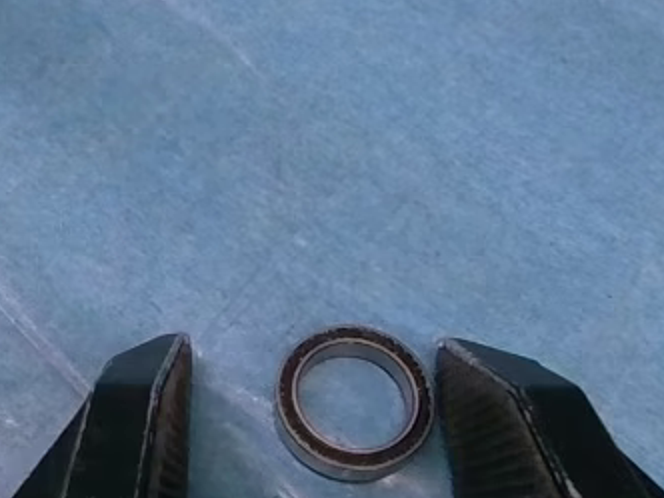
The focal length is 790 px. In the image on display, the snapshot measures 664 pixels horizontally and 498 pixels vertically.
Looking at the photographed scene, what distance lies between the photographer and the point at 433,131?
13.6 centimetres

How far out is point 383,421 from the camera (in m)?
0.105

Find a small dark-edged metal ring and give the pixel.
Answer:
[351,403]

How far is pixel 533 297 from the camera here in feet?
0.398

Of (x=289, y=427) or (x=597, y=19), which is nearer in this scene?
(x=289, y=427)

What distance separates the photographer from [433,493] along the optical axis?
100mm

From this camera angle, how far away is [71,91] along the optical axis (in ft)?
0.434

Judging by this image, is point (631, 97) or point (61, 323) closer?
point (61, 323)

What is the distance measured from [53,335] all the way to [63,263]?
0.039 ft

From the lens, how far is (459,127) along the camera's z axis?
0.137 m

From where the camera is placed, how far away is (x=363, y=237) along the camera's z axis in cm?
12.3

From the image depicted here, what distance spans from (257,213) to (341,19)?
0.153 feet

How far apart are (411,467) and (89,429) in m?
0.045

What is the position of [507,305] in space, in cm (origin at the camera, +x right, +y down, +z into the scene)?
(2.5, 0.8, 12.0)

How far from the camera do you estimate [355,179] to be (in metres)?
0.129

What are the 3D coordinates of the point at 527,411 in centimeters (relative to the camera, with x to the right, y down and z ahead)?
(1.8, 1.6, 7.8)

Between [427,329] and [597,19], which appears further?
[597,19]
